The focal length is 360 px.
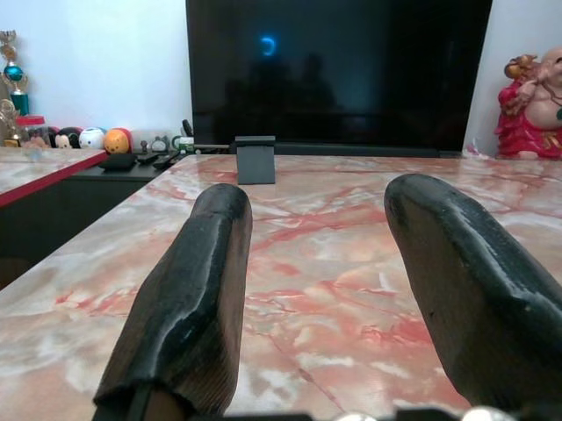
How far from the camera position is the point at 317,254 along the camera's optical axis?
0.376 metres

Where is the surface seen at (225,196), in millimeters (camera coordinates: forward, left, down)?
(86, 13, -2)

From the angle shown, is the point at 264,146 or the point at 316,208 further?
the point at 264,146

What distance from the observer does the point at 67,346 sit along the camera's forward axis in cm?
25.0

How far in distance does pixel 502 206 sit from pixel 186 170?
0.560m

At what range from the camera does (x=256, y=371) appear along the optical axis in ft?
0.749

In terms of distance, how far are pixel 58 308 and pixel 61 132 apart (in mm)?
1533

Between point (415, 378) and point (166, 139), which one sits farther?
point (166, 139)

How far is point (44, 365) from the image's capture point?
0.234 metres

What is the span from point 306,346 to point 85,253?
0.267 meters

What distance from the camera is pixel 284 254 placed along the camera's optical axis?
0.376 m

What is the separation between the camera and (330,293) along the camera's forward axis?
310 mm

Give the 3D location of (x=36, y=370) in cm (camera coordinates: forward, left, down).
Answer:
(23.0, 15.7, 10.8)

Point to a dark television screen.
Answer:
(338,71)

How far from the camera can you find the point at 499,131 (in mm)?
1341

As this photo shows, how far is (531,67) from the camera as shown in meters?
1.265

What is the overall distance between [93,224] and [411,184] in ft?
1.501

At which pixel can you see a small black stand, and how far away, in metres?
(255, 158), 0.619 metres
